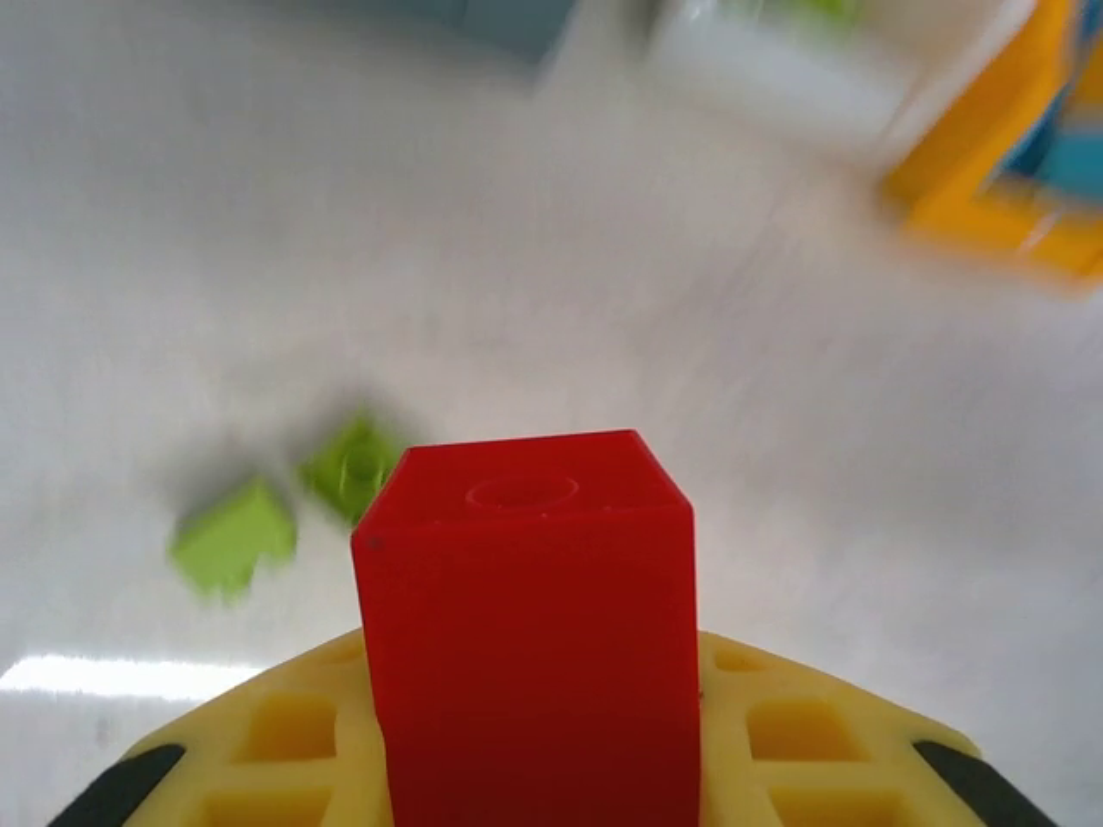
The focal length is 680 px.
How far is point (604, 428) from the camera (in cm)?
27.1
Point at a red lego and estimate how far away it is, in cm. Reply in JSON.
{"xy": [526, 564], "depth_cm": 5.8}
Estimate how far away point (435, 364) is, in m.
0.246
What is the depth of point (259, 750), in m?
0.062
